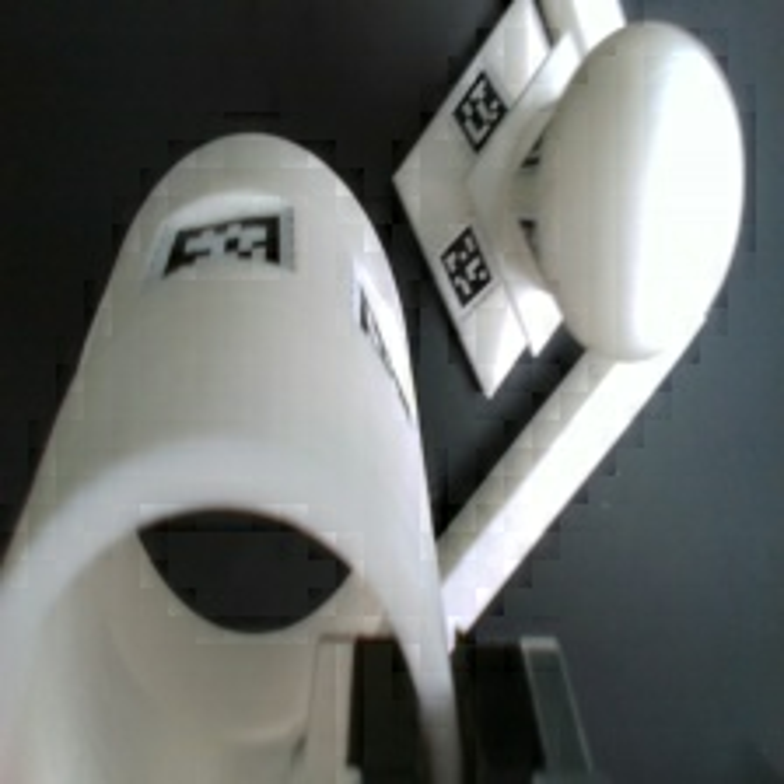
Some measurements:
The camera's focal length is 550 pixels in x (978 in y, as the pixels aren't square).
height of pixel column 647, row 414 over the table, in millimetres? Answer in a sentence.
Its height is 0 millimeters.
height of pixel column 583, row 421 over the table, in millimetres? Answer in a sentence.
Its height is 29 millimeters.
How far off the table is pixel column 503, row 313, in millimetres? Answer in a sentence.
Its height is 19 millimeters.
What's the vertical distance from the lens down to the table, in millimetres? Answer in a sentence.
It's 291 millimeters up.
